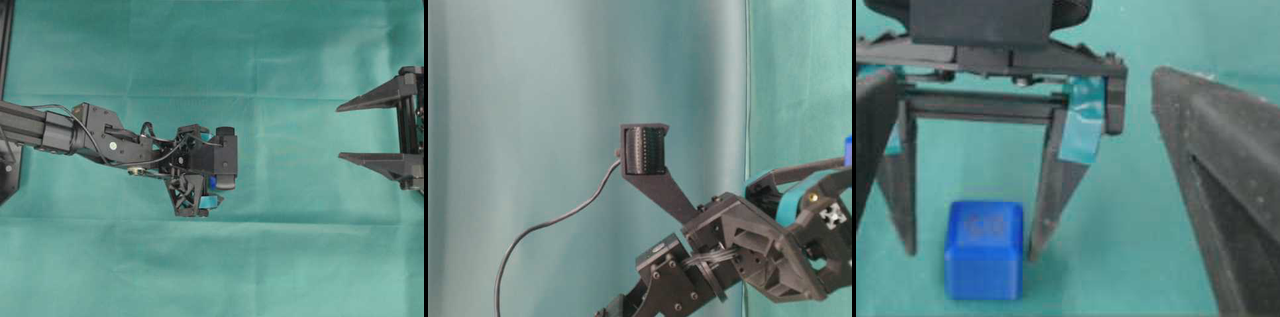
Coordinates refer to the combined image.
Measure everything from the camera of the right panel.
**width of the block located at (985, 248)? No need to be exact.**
Approximately 4 cm.

